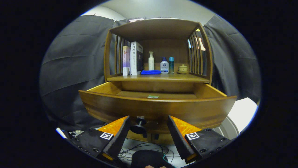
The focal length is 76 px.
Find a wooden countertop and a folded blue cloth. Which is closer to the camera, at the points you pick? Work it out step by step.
Wooden countertop: pixel (160, 78), depth ≈ 33.8 cm
Folded blue cloth: pixel (150, 72), depth ≈ 50.6 cm
Depths: 33.8 < 50.6
Closer: wooden countertop
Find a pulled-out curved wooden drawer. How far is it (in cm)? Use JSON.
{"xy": [158, 108], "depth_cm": 14.4}
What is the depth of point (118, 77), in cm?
41.4
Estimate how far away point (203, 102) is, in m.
0.124
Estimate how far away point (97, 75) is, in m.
0.782
